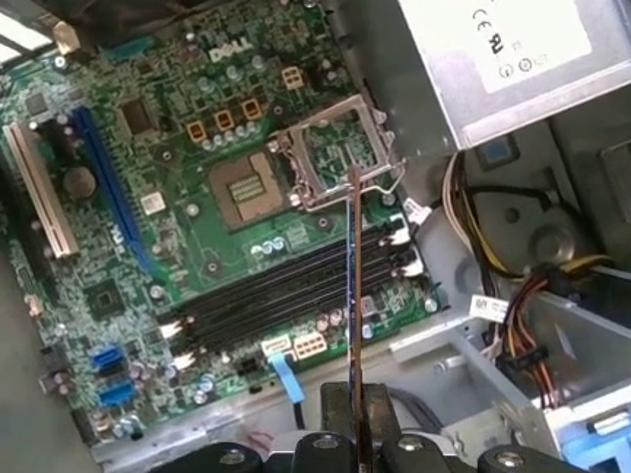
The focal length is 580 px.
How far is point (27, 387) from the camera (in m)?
0.34
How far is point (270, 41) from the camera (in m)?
0.36
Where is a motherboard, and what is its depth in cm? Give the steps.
Pixel: (159, 174)
Edge pixels: (15, 272), (391, 138)
Apparent span = sqrt((391 - 15)^2 + (272 - 138)^2) = 399 px
Actual span ≈ 24.9 cm
Depth = focal length * actual span / apparent span = 580 * 24.9 / 399 = 36.2 cm
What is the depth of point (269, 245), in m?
0.35
